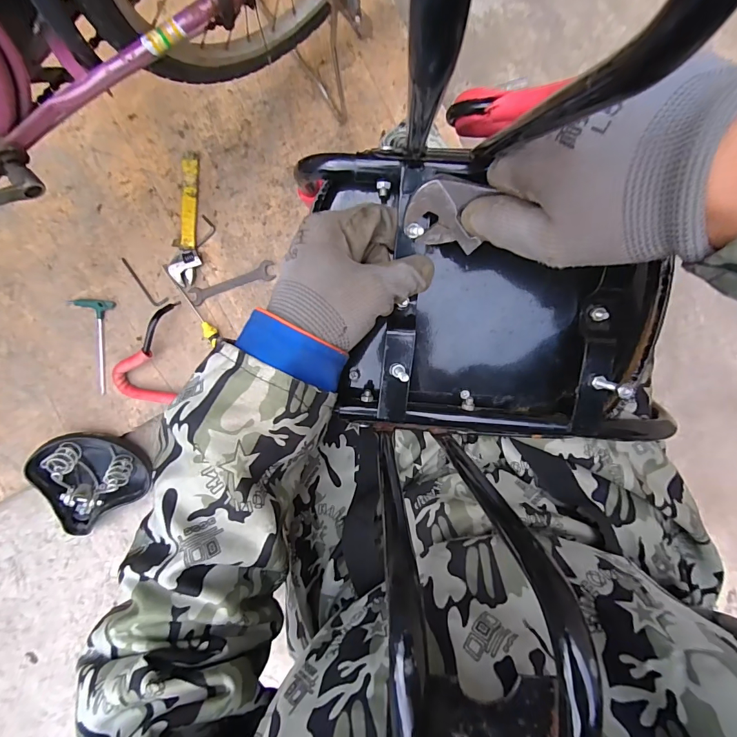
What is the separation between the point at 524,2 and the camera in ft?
2.461

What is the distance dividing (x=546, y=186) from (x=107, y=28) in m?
0.529

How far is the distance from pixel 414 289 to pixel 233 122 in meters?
0.684

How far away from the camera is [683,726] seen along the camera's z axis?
0.164 m

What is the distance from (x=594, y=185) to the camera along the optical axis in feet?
0.601

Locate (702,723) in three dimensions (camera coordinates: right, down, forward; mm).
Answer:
(136, 146, 160)

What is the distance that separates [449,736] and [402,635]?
0.134ft

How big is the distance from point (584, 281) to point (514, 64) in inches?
26.73

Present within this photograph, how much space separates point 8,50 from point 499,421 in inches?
23.23

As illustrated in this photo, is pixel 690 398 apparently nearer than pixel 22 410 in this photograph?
No

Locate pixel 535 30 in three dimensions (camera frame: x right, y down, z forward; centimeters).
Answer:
(30.2, -61.6, 75.4)

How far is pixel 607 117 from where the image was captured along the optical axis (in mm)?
183

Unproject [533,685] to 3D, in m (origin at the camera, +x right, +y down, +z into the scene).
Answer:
(0.055, 0.106, 0.129)

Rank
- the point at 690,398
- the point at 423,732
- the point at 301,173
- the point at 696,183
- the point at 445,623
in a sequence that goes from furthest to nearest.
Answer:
the point at 690,398, the point at 301,173, the point at 445,623, the point at 696,183, the point at 423,732

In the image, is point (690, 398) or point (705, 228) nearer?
point (705, 228)

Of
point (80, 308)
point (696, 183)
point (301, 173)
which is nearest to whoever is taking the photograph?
point (696, 183)

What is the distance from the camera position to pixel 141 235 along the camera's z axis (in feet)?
2.468

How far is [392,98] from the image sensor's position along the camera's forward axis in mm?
748

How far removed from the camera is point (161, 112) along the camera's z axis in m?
0.734

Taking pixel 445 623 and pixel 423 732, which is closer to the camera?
pixel 423 732

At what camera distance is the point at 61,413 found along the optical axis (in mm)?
776

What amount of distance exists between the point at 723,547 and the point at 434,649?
1029mm

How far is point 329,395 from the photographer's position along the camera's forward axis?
0.250m
